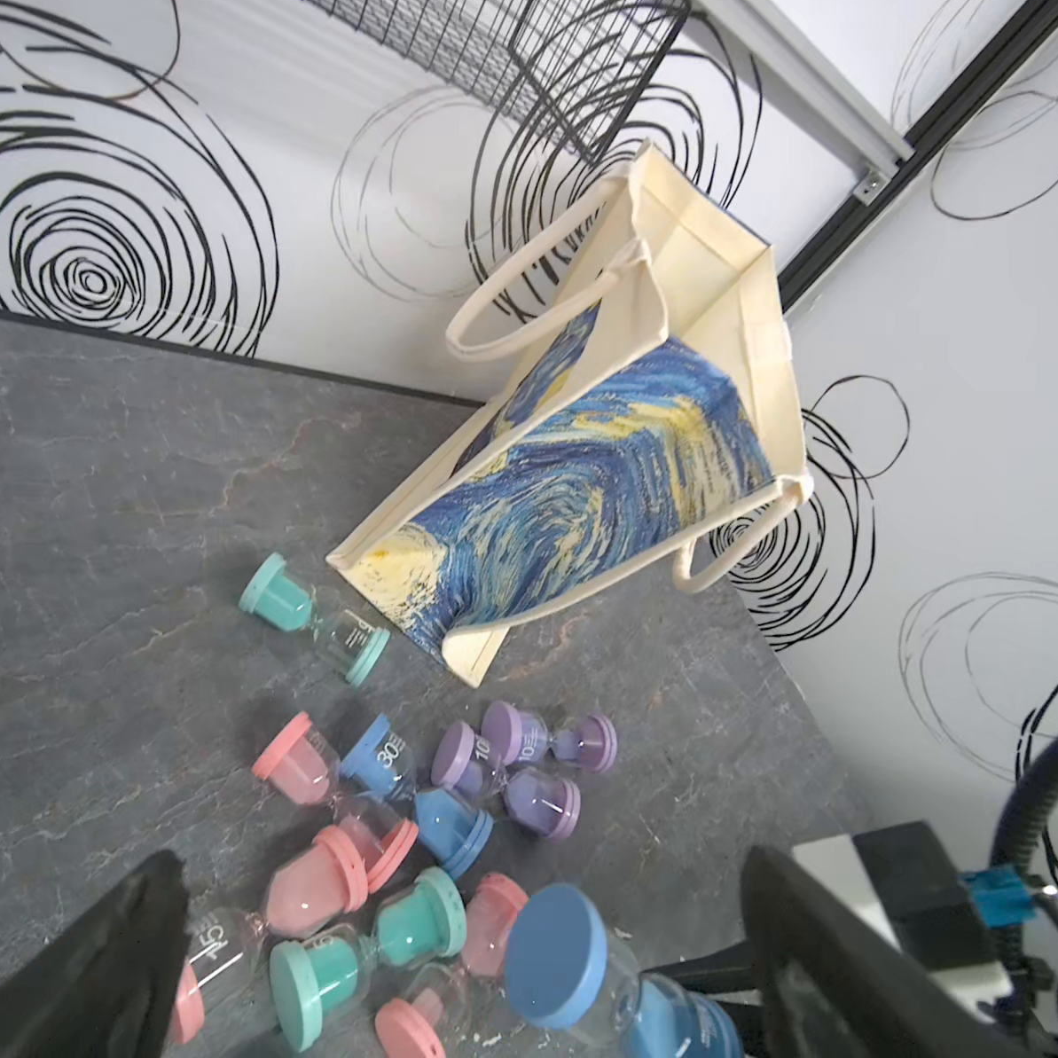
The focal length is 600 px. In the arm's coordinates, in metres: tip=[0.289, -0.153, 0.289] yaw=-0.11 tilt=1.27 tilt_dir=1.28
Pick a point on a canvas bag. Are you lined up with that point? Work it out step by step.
Canvas bag: pixel (636, 439)
Spot straight below the gripper: (158, 1036)
Error right in the picture ≈ 0.165 m
Error up in the picture ≈ 0.273 m
Picture right, in the arm's axes = (cos(yaw), sin(yaw)) = (cos(-0.11), sin(-0.11)) = (0.994, -0.110)
Picture up, in the arm's axes = (-sin(yaw), cos(yaw)) = (0.110, 0.994)
Move = error right × picture right + error up × picture up = 0.165 × (0.994, -0.110) + 0.273 × (0.110, 0.994) = (0.194, 0.253) m
New position = tip + move = (0.289, -0.153) + (0.194, 0.253) = (0.483, 0.100) m
Distance to move = √(0.194² + 0.253²) = 0.319 m
Lined up (within 0.02 m)? 0.319 ≥ 0.02, so no
